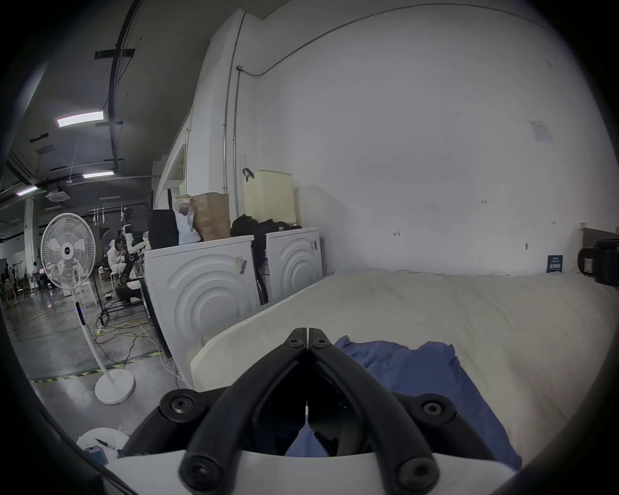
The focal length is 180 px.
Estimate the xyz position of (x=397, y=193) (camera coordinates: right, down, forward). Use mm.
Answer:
(612, -387, 1162)

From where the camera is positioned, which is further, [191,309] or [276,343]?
[191,309]

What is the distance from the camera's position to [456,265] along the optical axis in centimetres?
96.0

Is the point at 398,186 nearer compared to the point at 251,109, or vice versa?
the point at 398,186

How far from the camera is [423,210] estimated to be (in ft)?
3.500

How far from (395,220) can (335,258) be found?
59.5 centimetres

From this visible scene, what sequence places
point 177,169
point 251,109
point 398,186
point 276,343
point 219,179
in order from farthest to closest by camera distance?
1. point 177,169
2. point 251,109
3. point 219,179
4. point 398,186
5. point 276,343

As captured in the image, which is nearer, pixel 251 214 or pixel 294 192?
pixel 251 214

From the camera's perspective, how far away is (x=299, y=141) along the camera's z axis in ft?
5.259

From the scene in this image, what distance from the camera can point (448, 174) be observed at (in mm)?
911

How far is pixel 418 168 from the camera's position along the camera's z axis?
1.032 m

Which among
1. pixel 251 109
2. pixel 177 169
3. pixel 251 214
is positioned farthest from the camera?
pixel 177 169

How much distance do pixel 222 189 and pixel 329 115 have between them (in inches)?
49.40

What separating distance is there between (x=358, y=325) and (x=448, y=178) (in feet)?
3.553

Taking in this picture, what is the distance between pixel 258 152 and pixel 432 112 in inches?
73.99

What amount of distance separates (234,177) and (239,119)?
77.9 centimetres

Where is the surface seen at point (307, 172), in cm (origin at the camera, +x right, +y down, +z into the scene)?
(-1.9, -70.5, 160.3)

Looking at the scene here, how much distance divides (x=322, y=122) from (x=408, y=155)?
32.68 inches

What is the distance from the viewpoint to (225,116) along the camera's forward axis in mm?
1593

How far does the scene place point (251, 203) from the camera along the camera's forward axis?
139.0cm

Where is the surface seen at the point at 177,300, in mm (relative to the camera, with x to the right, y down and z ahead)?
(-561, 219, 630)

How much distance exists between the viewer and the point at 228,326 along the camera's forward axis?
2.151 ft

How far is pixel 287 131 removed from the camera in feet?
5.485
